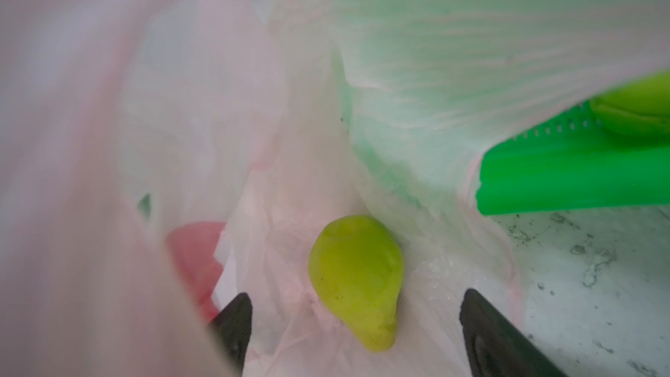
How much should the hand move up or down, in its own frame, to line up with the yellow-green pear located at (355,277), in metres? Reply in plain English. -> You'd move 0.048 m down.
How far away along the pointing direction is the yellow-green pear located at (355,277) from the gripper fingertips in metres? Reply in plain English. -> That'd be 0.053 m.
